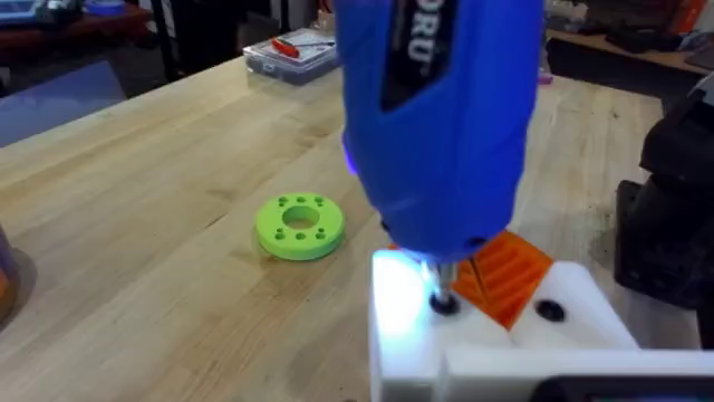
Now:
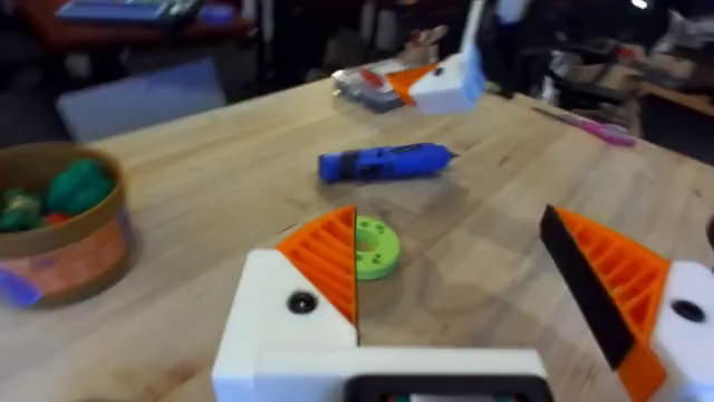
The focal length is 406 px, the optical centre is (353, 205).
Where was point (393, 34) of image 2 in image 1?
[304, 12]
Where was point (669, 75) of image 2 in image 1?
[569, 19]
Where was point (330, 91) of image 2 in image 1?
[243, 67]
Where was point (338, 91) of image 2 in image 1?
[251, 67]
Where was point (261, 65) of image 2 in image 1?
[169, 65]
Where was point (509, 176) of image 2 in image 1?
hidden
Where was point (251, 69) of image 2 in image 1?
[159, 71]
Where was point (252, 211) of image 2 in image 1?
[169, 210]
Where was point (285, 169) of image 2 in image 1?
[201, 158]
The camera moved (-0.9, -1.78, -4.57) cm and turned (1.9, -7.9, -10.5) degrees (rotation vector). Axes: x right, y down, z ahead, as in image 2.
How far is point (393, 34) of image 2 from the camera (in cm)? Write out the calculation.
In image 1: (304, 12)
Lens distortion: small
With the camera's turn undone = (304, 12) rotated by (-1.9, 7.9, 10.5) degrees = (394, 28)
Disparity in y = 28 − 34 = -6 px, too small to triangulate
Depth by eye ≈ 301.5 cm
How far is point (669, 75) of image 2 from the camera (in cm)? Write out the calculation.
In image 1: (569, 19)
Lens distortion: small
With the camera's turn undone = (569, 19) rotated by (-1.9, 7.9, 10.5) degrees = (676, 69)
Disparity in x = 676 − 669 = 7 px, too small to triangulate
Depth by eye ≈ 166.0 cm
